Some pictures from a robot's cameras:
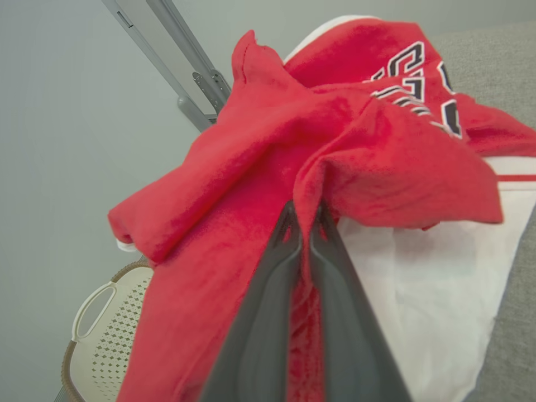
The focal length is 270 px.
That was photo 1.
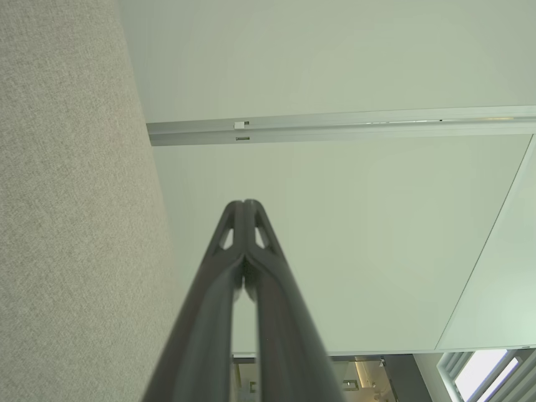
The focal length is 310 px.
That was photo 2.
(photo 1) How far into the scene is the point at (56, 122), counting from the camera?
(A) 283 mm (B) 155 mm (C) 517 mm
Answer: C
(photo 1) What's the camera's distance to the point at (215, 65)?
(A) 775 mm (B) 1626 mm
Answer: A
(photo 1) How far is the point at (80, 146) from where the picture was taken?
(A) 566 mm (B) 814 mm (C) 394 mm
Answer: A
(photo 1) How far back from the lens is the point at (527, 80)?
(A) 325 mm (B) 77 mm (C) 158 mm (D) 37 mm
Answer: C
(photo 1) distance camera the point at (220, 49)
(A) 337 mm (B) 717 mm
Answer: B
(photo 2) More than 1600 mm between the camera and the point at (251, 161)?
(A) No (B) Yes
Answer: A
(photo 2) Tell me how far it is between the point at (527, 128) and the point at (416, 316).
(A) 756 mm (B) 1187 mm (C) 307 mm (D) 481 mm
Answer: A
